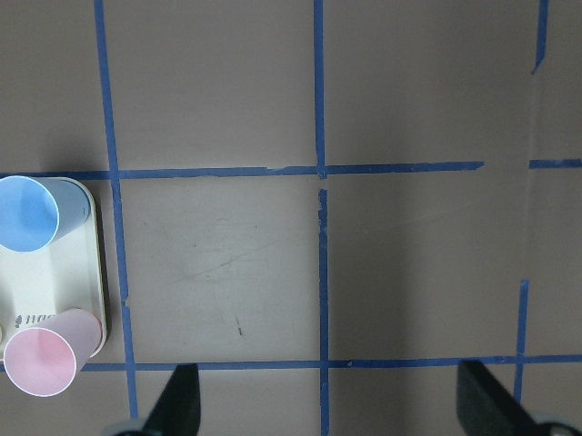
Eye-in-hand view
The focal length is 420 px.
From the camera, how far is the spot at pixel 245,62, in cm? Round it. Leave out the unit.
47

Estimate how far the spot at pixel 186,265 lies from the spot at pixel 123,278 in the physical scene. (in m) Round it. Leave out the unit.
0.08

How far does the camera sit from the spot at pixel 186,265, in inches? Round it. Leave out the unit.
20

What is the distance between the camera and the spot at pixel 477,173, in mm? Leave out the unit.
483

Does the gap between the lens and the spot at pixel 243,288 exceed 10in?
yep

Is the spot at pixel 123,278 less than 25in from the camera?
yep

